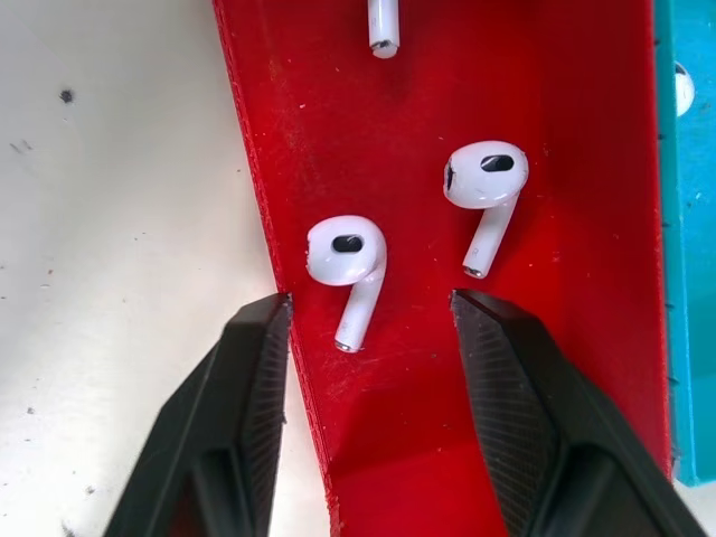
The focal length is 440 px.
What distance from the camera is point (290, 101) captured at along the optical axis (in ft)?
0.366

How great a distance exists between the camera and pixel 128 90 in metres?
0.108

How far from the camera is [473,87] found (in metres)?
0.118

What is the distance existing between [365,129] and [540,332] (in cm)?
6.9

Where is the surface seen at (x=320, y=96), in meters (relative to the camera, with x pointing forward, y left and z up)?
(0.113, 0.008, 0.044)

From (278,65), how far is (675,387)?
0.399 ft

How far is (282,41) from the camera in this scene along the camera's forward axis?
4.25 inches

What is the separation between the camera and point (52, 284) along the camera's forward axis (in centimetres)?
11.5

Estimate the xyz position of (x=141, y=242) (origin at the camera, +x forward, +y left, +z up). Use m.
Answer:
(0.116, 0.055, 0.007)

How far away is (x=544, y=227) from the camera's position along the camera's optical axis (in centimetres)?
12.5

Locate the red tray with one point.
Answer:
[604, 324]

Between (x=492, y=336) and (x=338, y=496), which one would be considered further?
(x=338, y=496)

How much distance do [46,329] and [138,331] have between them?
0.076 ft

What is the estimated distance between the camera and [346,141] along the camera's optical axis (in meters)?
0.116

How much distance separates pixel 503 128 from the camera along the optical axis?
0.393 ft

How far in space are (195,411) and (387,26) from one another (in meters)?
0.088
